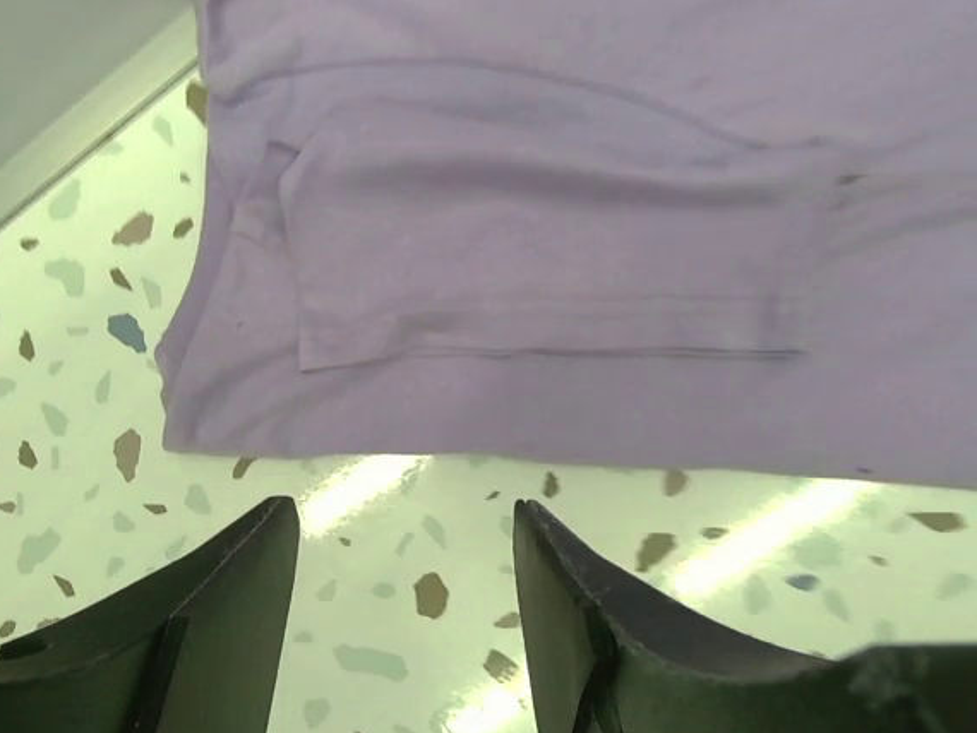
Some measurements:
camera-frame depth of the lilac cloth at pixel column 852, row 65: 24.5 cm
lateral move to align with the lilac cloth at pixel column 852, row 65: right 16.2 cm
